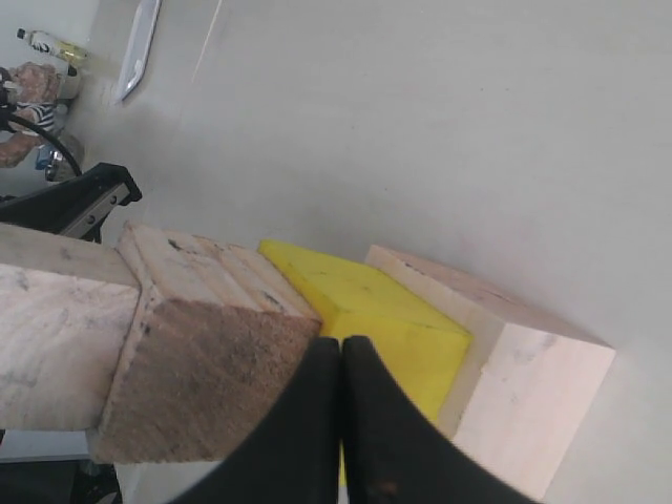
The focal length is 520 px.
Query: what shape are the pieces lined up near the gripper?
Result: They're rectangular blocks with flat faces and straight edges.
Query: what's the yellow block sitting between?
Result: pale wood-like blocks
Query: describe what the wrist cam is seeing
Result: A row of blocks sits on a plain light grey surface, with pale wood-like ones on either side of a yellow one. Dark gripper fingers come in from the bottom edge. Off to the left there's some black hardware and a cluster of mixed items in the background.
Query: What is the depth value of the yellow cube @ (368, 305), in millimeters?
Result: 163
